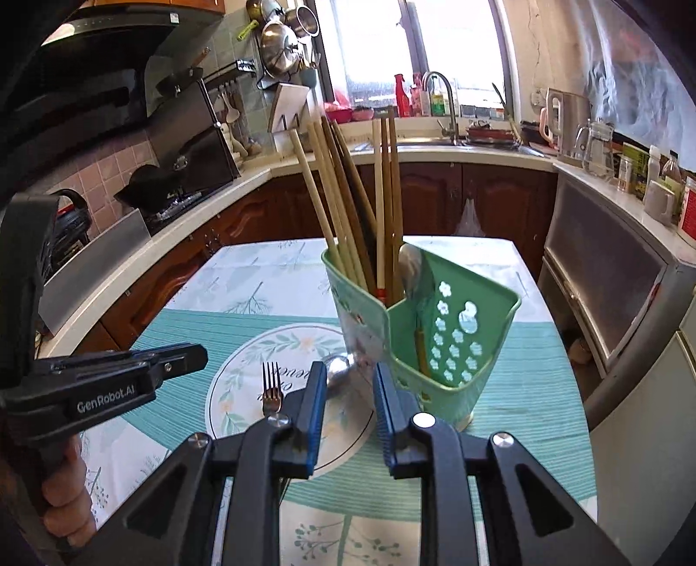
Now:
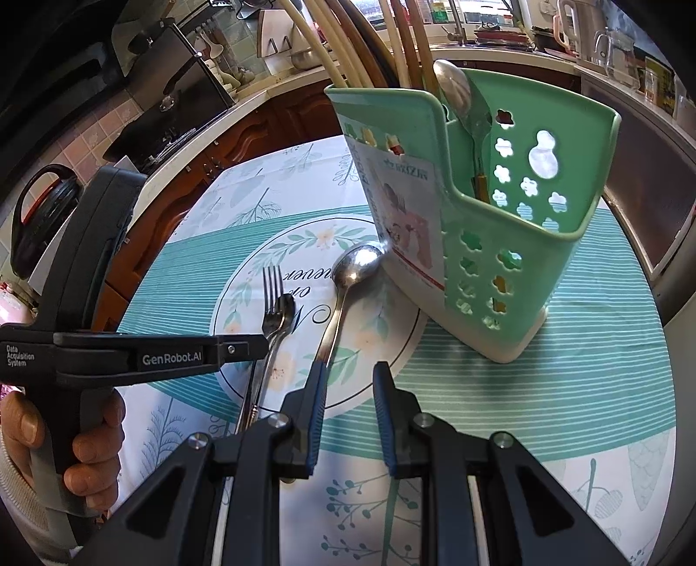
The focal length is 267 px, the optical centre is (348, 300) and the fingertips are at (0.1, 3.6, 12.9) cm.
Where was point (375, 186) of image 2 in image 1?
[347, 329]
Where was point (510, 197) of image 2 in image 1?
[445, 340]
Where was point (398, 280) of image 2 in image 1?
[359, 387]
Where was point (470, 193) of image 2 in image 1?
[407, 349]
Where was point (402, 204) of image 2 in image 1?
[363, 349]
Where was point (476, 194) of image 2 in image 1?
[415, 343]
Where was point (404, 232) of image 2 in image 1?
[364, 364]
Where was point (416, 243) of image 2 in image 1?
[370, 372]
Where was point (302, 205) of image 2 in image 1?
[290, 308]
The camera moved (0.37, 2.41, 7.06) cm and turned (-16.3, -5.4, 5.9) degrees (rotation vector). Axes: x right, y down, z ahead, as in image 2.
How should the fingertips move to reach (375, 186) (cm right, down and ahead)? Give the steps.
In image 1: (347, 329)
Lens distortion: too large to triangulate
Depth by eye ≈ 13.2 cm
Right of the camera ≈ 1.4 cm
Down from the camera ≈ -6.0 cm
From the fingertips = (right, down, depth) - fingertips = (1.4, -6.0, 13.2) - (0.1, 3.6, 12.9) = (1.3, -9.6, 0.3) cm
Is that point where the fingertips would close? no
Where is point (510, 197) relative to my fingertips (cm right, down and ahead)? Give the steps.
In image 1: (445, 340)
Lens distortion: too large to triangulate
Depth by eye ≈ 12.3 cm
Right of the camera ≈ 9.2 cm
Down from the camera ≈ -5.9 cm
From the fingertips = (right, down, depth) - fingertips = (9.2, -5.9, 12.3) - (0.1, 3.6, 12.9) = (9.1, -9.5, -0.6) cm
Is that point where the fingertips would close? no
